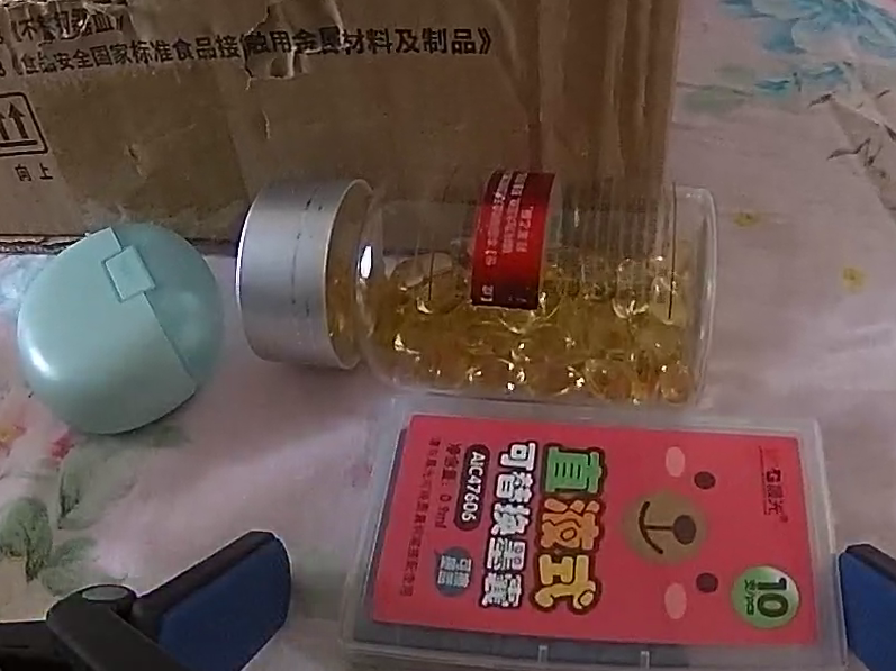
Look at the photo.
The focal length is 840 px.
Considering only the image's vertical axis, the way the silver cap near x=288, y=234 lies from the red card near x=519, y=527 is up.
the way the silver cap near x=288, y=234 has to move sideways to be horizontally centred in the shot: right.
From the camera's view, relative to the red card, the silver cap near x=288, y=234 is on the left.
